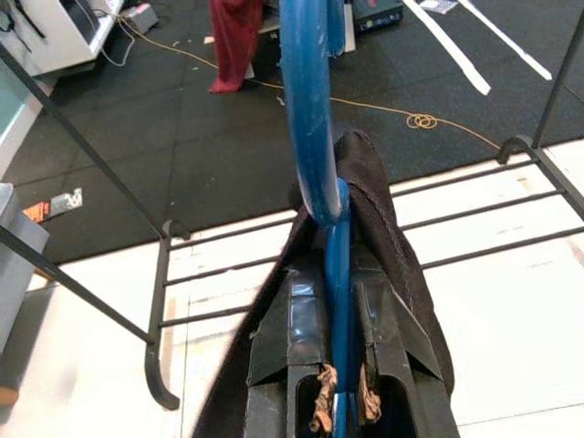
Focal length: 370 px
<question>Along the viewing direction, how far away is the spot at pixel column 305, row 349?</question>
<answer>I'd estimate 2.5 inches.</answer>
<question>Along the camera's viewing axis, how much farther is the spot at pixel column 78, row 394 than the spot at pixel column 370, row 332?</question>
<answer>Something like 31.5 inches.</answer>
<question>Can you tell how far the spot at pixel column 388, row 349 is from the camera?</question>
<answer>I'd estimate 2.6 inches.</answer>
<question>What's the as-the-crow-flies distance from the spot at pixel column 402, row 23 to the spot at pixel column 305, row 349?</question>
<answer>Close to 69.4 inches.</answer>
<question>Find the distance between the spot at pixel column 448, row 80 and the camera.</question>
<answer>The spot at pixel column 448, row 80 sits about 49.6 inches away.</answer>
